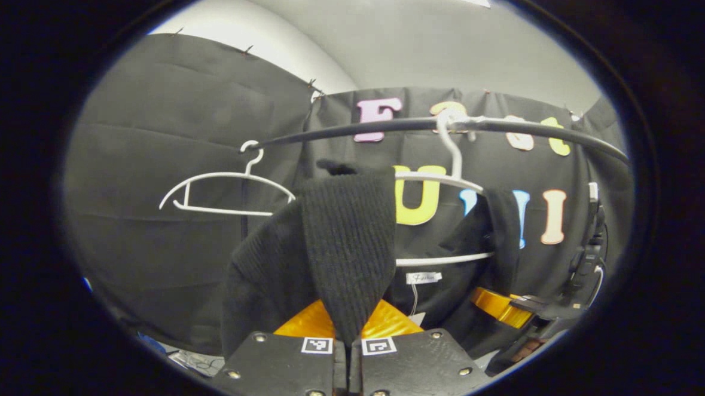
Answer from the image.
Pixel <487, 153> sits 764mm from the camera.
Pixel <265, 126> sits 980mm from the camera.
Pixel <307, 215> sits 117mm from the camera.
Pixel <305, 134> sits 326mm from the camera.
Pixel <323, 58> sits 1781mm from the camera.
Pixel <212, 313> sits 611mm from the camera.
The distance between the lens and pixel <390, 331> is 77mm.
